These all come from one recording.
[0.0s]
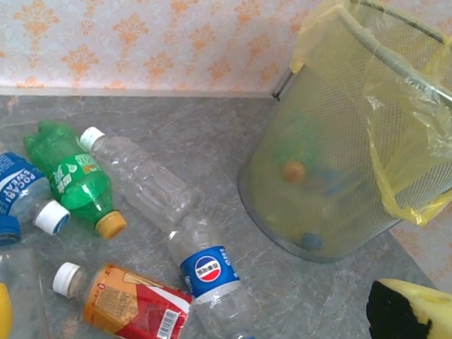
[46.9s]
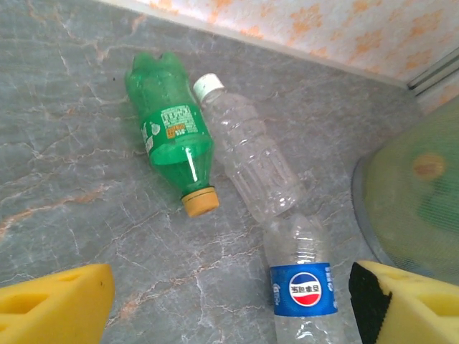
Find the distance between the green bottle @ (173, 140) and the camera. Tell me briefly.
Estimated at 24.4 centimeters.
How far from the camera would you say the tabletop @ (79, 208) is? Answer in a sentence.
I'd estimate 23.9 centimeters.
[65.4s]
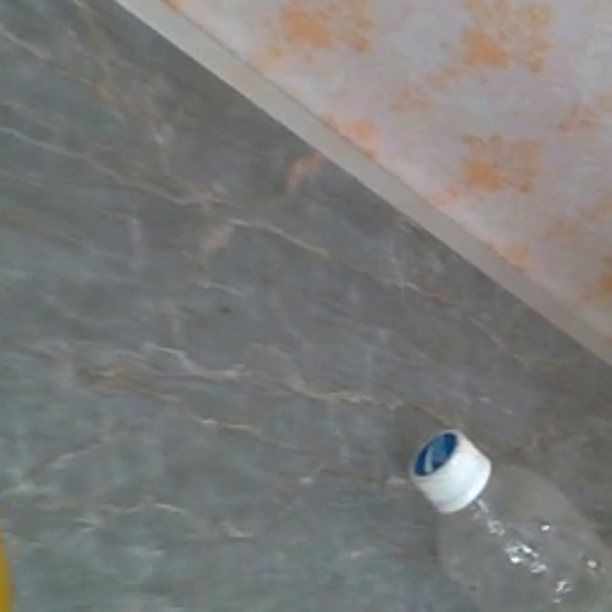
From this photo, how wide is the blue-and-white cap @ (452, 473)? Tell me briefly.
Around 3.3 centimeters, I'd say.
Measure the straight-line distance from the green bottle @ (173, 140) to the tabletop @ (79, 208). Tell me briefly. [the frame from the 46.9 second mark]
Best guess: 9.9 centimeters.
